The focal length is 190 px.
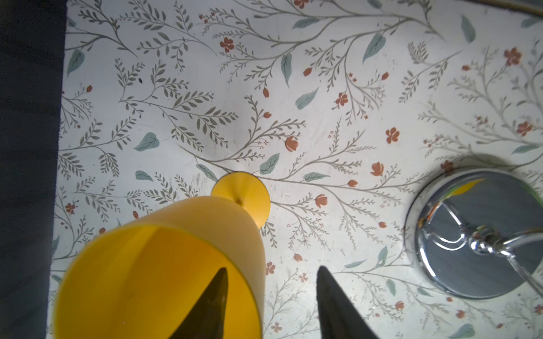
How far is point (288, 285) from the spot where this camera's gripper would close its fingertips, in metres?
0.178

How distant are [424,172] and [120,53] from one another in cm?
37.9

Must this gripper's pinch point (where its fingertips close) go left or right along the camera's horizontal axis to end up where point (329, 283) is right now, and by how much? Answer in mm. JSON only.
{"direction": "right", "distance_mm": 25}

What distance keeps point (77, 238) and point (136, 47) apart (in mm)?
238

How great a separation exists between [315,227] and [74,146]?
0.312m

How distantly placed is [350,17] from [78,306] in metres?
0.297

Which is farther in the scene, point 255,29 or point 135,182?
point 135,182

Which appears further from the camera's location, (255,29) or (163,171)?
(163,171)

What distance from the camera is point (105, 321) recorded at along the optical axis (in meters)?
0.091

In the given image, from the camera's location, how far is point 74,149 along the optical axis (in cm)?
23.4

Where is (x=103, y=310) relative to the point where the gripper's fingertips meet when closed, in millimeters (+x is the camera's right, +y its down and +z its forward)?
(-79, 12, -4)

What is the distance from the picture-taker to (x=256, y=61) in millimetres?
217

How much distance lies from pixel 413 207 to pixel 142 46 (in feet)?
1.190

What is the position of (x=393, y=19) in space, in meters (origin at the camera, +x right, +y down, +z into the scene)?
(0.133, -0.154, 0.208)

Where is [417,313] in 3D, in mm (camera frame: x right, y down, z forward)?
(188, 173, 245)

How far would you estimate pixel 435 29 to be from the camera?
20.7 cm

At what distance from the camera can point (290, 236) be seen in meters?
0.239

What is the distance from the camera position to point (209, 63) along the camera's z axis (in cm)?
21.9

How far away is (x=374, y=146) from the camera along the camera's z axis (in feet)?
0.734

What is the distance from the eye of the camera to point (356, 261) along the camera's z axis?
240 mm

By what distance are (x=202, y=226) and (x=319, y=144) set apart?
0.584ft

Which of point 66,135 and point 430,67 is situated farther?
point 66,135

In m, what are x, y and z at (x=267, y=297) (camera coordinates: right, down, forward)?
(-0.005, 0.157, 0.249)

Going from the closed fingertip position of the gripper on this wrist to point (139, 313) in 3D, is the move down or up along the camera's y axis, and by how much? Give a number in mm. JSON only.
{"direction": "down", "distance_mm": 24}

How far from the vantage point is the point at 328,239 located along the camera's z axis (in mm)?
238
